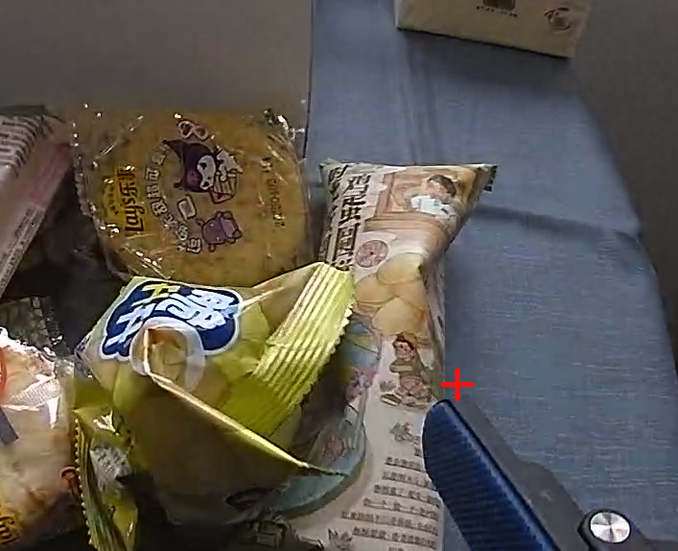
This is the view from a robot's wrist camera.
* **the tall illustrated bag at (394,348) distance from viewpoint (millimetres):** 172
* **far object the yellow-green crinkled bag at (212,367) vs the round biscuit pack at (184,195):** round biscuit pack
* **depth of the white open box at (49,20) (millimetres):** 210
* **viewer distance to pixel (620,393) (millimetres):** 231
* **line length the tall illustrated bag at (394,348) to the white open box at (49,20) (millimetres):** 190
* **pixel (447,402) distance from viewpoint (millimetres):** 112
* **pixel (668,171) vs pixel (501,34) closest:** pixel (501,34)
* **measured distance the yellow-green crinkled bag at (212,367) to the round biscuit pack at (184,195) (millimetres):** 100
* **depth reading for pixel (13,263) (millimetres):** 181
